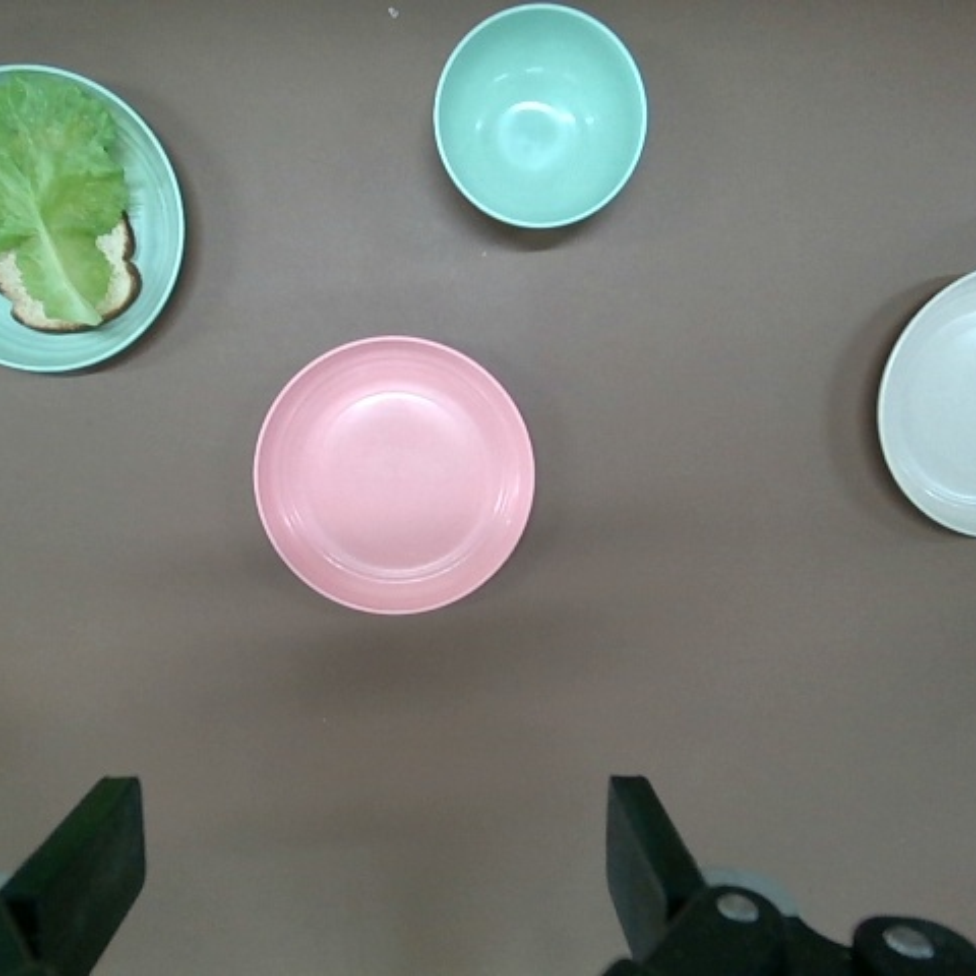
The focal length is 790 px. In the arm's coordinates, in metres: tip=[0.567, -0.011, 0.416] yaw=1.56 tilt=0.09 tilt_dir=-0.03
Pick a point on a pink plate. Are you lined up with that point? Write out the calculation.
Pink plate: pixel (395, 456)
Where the gripper would land: (414, 479)
Offset right in the picture ≈ -0.014 m
Offset up in the picture ≈ 0.017 m
Picture right, in the arm's axes = (cos(yaw), sin(yaw)) = (cos(1.56), sin(1.56)) = (0.011, 1.000)
Picture up, in the arm's axes = (-sin(yaw), cos(yaw)) = (-1.000, 0.011)
Move = offset right × picture right + offset up × picture up = -0.014 × (0.011, 1.000) + 0.017 × (-1.000, 0.011) = (-0.017, -0.014) m
Target = tip + move = (0.567, -0.011) + (-0.017, -0.014) = (0.550, -0.025) m
Distance to move = √((-0.017)² + (-0.014)²) = 0.022 m
Lined up (within 0.02 m)? 0.022 ≥ 0.02, so no
